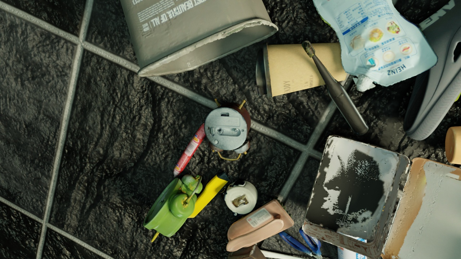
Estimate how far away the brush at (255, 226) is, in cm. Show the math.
Edge pixels: (226, 249), (291, 217)
True size across the view ≈ 14.4 cm
Size in the image = √((291 - 226)² + (249 - 217)²) = 72 px
Focal length ≈ 330 px
Distance = focal length × true size / size in the image = 330 × 14.4 / 72 = 66.0 cm
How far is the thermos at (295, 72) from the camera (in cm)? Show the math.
Edge pixels: (255, 77), (347, 74)
True size across the view ≈ 15.1 cm
Size in the image = √((347 - 255)² + (77 - 74)²) = 92 px
Distance = focal length × true size / size in the image = 330 × 15.1 / 92 = 54.2 cm
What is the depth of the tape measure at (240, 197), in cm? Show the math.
Edge pixels: (240, 179), (240, 214)
True size across the view ≈ 7.1 cm
Size in the image = 214 - 179 = 35 px
Distance = focal length × true size / size in the image = 330 × 7.1 / 35 = 66.9 cm
